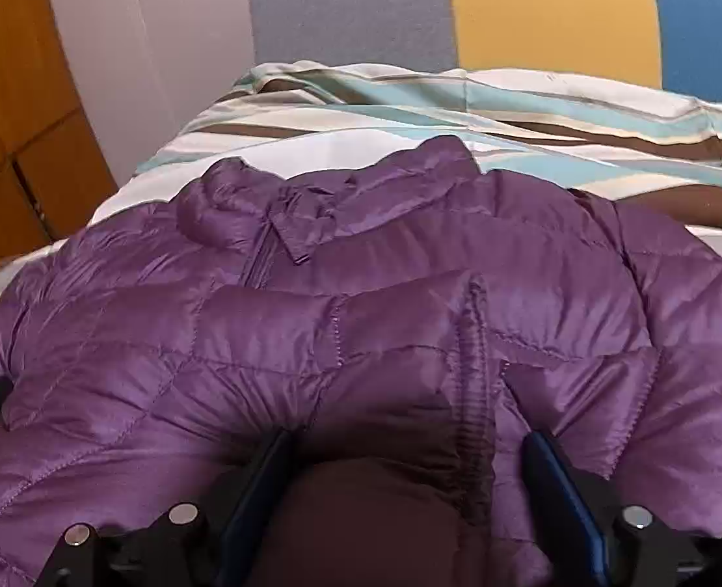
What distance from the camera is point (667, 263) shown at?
11.9 cm

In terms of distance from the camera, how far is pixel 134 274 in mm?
179

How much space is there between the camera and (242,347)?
0.409 ft

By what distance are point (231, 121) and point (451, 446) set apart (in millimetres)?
543

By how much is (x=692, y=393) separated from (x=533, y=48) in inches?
26.44

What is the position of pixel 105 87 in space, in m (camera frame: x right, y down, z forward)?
(-0.953, -0.773, 1.108)

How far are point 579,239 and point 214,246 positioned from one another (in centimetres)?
16.0

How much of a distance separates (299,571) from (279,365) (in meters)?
0.06

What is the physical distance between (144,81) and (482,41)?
1109 millimetres

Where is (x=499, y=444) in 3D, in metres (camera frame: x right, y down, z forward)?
(0.035, 0.039, 0.095)

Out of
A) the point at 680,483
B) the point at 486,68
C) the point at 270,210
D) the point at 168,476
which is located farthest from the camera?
the point at 486,68

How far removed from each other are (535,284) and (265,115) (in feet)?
1.59

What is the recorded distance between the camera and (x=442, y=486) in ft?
0.29

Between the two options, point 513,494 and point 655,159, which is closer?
point 513,494

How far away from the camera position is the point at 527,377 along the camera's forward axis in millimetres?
101

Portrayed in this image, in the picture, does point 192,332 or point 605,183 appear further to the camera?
point 605,183

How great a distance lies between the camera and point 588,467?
3.25 inches

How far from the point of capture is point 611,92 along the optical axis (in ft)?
1.69

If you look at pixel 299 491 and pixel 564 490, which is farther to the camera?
pixel 299 491

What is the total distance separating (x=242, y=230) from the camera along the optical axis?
0.19 meters

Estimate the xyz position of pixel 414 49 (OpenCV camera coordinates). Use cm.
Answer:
(7.7, -42.4, 59.8)

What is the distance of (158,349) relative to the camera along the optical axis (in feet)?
0.43

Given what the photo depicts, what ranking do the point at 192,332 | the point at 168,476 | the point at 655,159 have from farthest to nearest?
1. the point at 655,159
2. the point at 192,332
3. the point at 168,476
